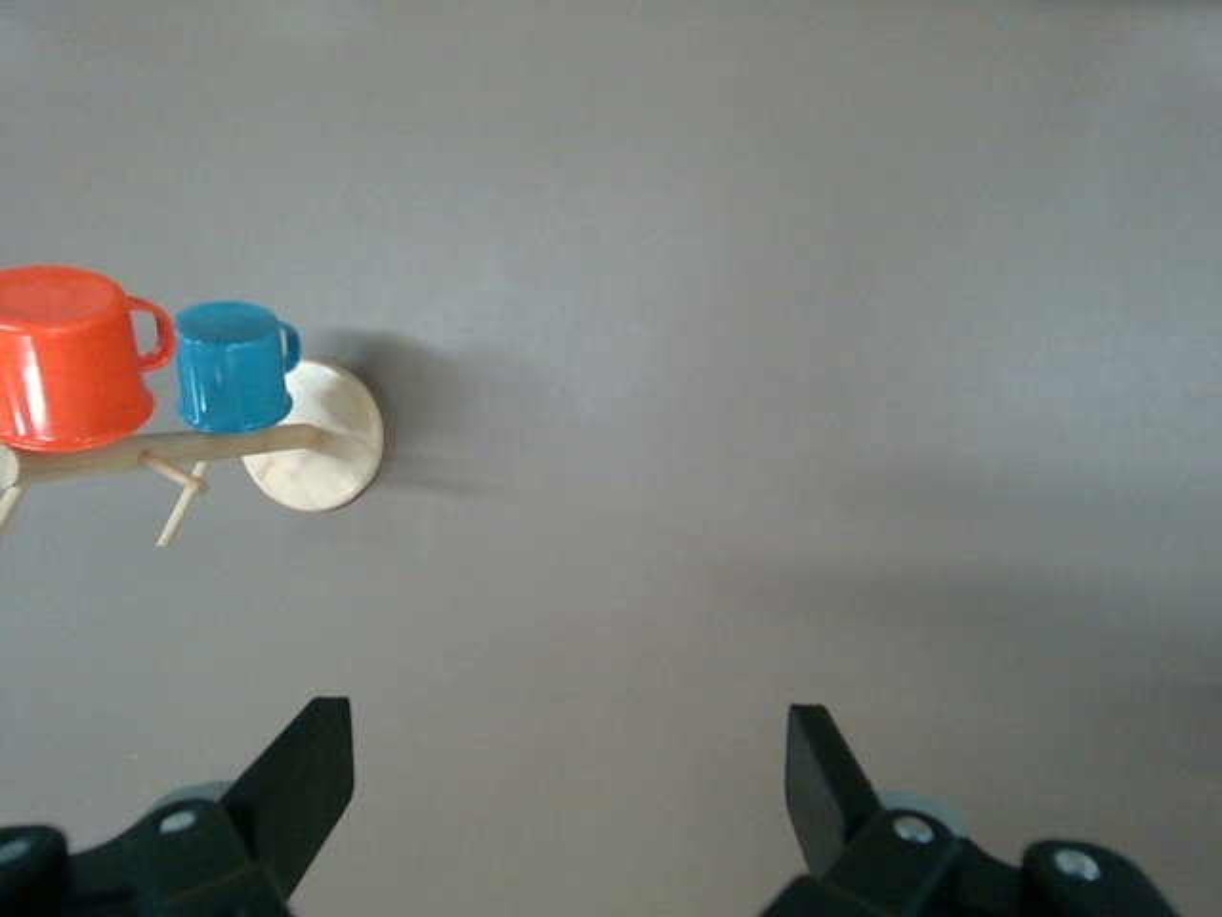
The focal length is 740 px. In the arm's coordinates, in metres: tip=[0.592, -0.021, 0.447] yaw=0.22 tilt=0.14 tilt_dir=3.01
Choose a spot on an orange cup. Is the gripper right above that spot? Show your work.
Orange cup: pixel (69, 356)
Where the gripper would land: (676, 518)
Error right in the image ≈ -0.268 m
Error up in the image ≈ 0.112 m
Image right, in the arm's axes = (cos(yaw), sin(yaw)) = (cos(0.22), sin(0.22)) = (0.976, 0.218)
Image up, in the arm's axes = (-sin(yaw), cos(yaw)) = (-0.218, 0.976)
Move = error right · image right + error up · image up = -0.268 · (0.976, 0.218) + 0.112 · (-0.218, 0.976) = (-0.286, 0.051) m
Target = tip + move = (0.592, -0.021) + (-0.286, 0.051) = (0.306, 0.030) m
Distance to move = √((-0.286)² + 0.051²) = 0.291 m
Lined up (within 0.02 m)? 0.291 ≥ 0.02, so no
